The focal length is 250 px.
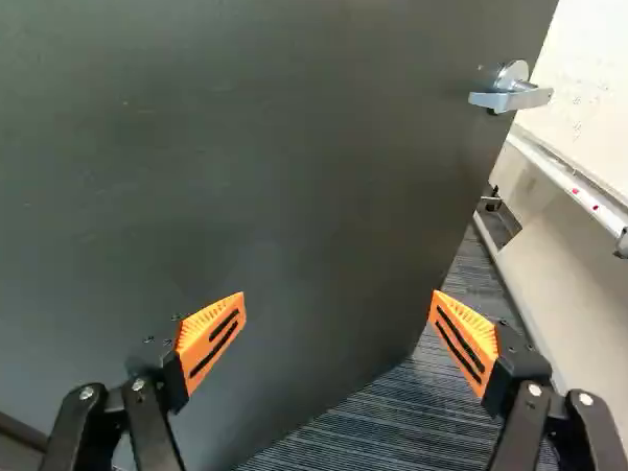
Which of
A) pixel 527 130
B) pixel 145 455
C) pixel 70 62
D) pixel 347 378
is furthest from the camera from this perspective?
pixel 527 130

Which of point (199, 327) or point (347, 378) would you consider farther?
point (347, 378)

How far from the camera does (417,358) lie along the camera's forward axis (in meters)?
1.03

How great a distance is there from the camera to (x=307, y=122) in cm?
31.8

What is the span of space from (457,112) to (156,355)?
0.51m

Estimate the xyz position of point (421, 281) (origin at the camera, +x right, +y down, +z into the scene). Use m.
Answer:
(0.314, 0.133, 0.701)

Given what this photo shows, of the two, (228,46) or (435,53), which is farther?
(435,53)

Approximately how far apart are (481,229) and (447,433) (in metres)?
1.22

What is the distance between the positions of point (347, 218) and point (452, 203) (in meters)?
0.29

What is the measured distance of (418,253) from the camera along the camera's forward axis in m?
0.61

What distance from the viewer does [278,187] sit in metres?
0.35

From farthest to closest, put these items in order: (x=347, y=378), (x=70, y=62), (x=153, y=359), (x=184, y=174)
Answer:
(x=347, y=378)
(x=184, y=174)
(x=70, y=62)
(x=153, y=359)

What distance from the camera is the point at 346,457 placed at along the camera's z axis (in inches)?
31.36

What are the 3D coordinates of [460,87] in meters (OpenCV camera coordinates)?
(0.235, -0.239, 0.385)

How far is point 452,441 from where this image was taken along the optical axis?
80.6cm

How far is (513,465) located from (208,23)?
0.35 metres

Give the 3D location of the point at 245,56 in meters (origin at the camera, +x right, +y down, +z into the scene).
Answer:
(-0.069, -0.180, 0.257)

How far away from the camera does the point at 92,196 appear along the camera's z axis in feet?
0.87

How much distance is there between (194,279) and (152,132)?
0.20 meters

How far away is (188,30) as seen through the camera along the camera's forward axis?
0.23 m

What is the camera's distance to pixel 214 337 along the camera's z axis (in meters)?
0.15

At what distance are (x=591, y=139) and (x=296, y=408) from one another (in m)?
1.34

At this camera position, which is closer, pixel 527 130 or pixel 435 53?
pixel 435 53
